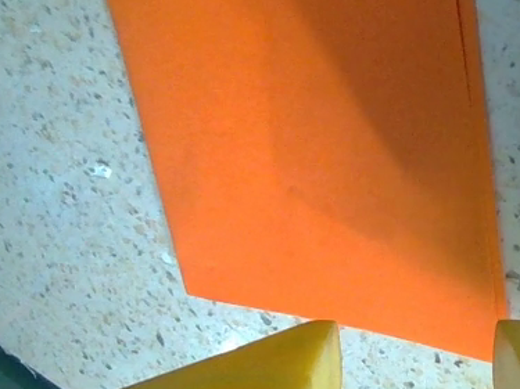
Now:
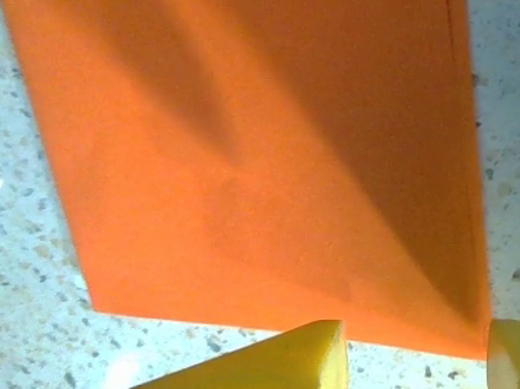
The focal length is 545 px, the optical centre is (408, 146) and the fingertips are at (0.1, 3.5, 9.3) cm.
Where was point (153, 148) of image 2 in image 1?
[230, 157]
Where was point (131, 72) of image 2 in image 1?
[215, 89]
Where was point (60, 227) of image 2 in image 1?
[151, 211]
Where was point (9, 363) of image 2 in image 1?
[116, 321]
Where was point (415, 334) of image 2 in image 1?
[426, 323]
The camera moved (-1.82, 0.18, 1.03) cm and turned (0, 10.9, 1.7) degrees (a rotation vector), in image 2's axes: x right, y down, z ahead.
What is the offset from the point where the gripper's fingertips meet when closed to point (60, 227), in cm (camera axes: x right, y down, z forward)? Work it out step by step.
Match in image 1: (151, 211)
Lens distortion: small
With the camera's turn undone = (151, 211) rotated by (0, -10.9, -1.7) degrees = (12, 229)
Shift in x = 12 - 60 = -48 px
Pixels from centre = 12 - 408 = -396 px
Depth = (focal length * move right - pixels from centre * move ahead) / shift = (545 * (-1.82) - (-396) * 1.03) / (-48) = (-991.9 - (-407.88)) / (-48) = -584.02 / (-48) = 12.2 cm
Right of the camera = (x - centre x) * depth / focal length = (60 - 408) * 12.2 / 545 = -7.8 cm
Down from the camera = (y - centre y) * depth / focal length = (227 - 146) * 12.2 / 545 = 1.8 cm
From the fingertips = (right, down, depth) - fingertips = (-7.8, 1.8, 12.2) - (0.1, 3.5, 9.3) = (-7.9, -1.7, 2.9) cm
Between the fingers? no
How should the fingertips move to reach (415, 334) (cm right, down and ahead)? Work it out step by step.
Match in image 1: (426, 323)
Lens distortion: small
With the camera's turn undone = (426, 323) rotated by (0, -10.9, -1.7) degrees = (327, 326)
Shift in x = 327 - 415 = -88 px
Pixels from centre = 327 - 408 = -81 px
Depth = (focal length * move right - pixels from centre * move ahead) / shift = (545 * (-1.82) - (-81) * 1.03) / (-88) = (-991.9 - (-83.43)) / (-88) = -908.47 / (-88) = 10.3 cm
Right of the camera = (x - centre x) * depth / focal length = (415 - 408) * 10.3 / 545 = 0.1 cm
Down from the camera = (y - centre y) * depth / focal length = (334 - 146) * 10.3 / 545 = 3.6 cm
From the fingertips = (right, down, depth) - fingertips = (0.1, 3.6, 10.3) - (0.1, 3.5, 9.3) = (0.0, 0.1, 1.0) cm
Between the fingers? maybe
